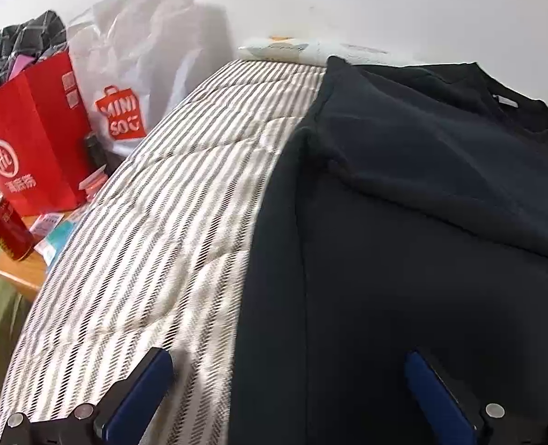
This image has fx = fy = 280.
<question>For this image, is the camera closer to the spot at pixel (x=373, y=128) or not, when compared with the white shopping bag @ (x=133, y=88)? Answer yes or no.</question>
<answer>Yes.</answer>
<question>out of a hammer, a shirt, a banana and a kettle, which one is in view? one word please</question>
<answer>shirt</answer>
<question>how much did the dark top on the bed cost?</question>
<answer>can't tell from a photo</answer>
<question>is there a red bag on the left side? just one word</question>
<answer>yes</answer>
<question>Report the depth value at the black sweatshirt @ (x=433, y=226). In centimeters, please.</question>
<answer>14.3cm.</answer>
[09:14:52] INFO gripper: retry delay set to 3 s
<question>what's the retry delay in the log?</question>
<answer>3 s</answer>
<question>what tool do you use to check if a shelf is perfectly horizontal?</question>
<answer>a spirit level</answer>
